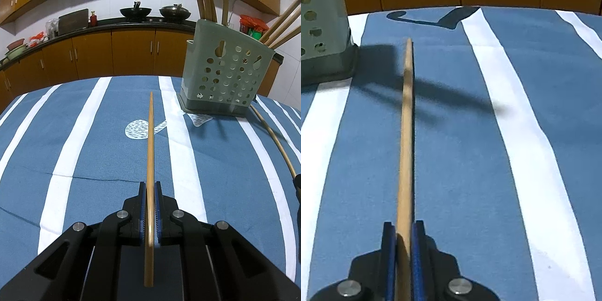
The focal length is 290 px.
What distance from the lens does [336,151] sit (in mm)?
166

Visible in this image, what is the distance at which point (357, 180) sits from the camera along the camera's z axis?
0.153 m

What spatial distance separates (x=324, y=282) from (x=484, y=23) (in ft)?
0.909

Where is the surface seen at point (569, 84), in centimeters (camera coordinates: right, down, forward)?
(9.6, -5.3, 21.9)

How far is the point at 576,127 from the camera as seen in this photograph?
0.185m

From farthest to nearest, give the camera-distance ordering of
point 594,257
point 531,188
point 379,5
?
point 379,5
point 531,188
point 594,257

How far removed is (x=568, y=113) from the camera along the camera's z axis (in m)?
0.195

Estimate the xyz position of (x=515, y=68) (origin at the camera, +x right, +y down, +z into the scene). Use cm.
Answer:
(5.4, -6.7, 23.1)

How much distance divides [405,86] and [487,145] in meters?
0.075

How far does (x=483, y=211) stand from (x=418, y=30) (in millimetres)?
204

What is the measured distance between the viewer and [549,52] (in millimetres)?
252

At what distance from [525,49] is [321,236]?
22.7 cm

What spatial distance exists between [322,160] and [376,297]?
4.54 inches

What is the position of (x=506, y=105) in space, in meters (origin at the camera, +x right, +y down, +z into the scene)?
(0.038, -0.031, 0.197)

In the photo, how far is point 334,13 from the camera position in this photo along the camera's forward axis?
180 millimetres

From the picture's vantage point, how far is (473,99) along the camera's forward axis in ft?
0.660

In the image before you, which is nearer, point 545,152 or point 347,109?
point 545,152

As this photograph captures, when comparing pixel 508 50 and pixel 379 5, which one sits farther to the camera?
pixel 379 5

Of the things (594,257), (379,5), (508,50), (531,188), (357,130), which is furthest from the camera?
(379,5)

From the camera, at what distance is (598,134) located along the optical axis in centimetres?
18.1

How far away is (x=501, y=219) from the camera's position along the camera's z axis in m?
0.139

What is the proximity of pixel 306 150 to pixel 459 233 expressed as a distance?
107 millimetres

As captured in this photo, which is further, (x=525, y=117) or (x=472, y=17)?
(x=472, y=17)
